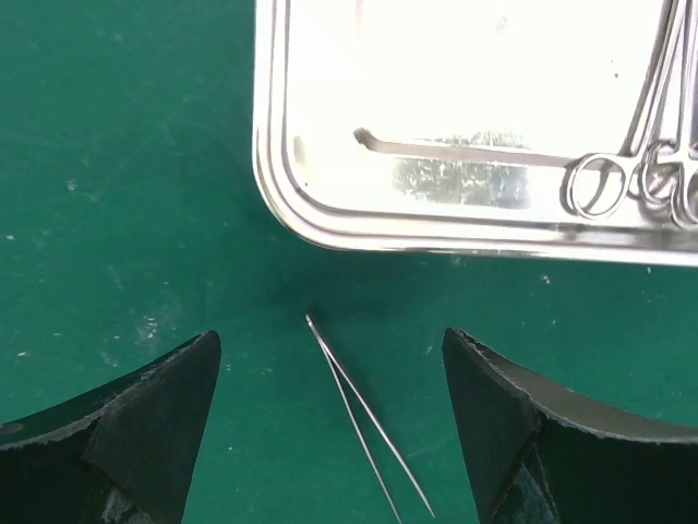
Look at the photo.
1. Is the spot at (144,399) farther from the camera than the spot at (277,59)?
No.
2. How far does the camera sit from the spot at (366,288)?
About 7.5 inches.
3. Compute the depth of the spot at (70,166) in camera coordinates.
About 6.5 inches.
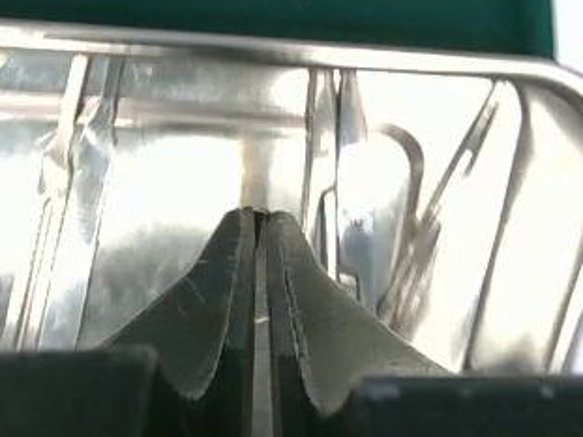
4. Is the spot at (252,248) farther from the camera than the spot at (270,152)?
No.
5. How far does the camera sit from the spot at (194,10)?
About 7.2 inches.
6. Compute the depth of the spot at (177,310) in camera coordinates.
About 3.7 inches.
